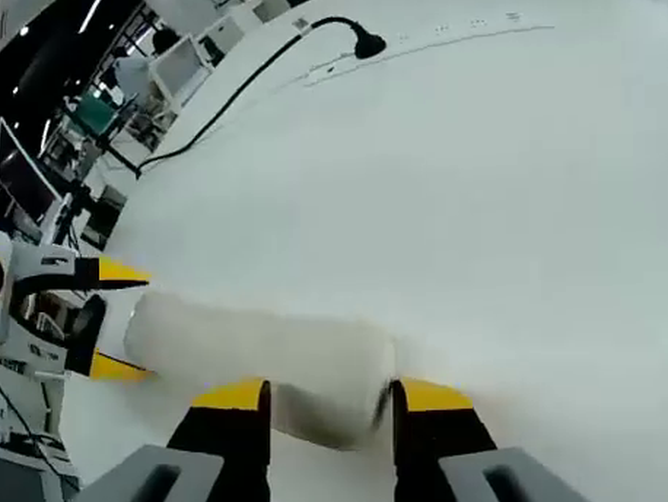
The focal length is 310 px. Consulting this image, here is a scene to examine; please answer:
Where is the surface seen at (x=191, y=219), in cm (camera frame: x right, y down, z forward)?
(-15.7, -3.4, 31.4)

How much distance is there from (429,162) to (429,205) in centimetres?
3.4

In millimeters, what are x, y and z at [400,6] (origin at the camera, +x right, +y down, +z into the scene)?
(103, -364, 346)

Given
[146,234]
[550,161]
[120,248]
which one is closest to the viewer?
[550,161]

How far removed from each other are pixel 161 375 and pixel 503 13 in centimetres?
50.2

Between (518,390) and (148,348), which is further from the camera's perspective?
(148,348)

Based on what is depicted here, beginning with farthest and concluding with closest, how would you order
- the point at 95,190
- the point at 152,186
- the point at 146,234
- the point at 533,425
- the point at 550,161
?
the point at 95,190, the point at 152,186, the point at 146,234, the point at 550,161, the point at 533,425

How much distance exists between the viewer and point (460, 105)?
0.20 metres

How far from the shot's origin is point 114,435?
0.22 m

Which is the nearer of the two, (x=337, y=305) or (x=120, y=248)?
(x=337, y=305)

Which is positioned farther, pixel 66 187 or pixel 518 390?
pixel 66 187

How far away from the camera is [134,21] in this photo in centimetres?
362.5

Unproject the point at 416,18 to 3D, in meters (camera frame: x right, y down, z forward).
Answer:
(0.108, -0.296, 0.301)

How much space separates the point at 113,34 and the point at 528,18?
259.16 inches

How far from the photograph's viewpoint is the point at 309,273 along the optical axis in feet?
0.63

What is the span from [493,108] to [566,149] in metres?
0.06

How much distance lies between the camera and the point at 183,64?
1.72 m

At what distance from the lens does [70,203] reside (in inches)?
17.18

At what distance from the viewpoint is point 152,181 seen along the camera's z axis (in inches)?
19.09

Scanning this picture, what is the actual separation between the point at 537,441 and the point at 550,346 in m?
0.04

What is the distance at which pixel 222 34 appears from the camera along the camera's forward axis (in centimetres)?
265.3

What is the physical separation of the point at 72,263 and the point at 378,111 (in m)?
0.29

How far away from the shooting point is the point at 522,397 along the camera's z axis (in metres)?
0.10
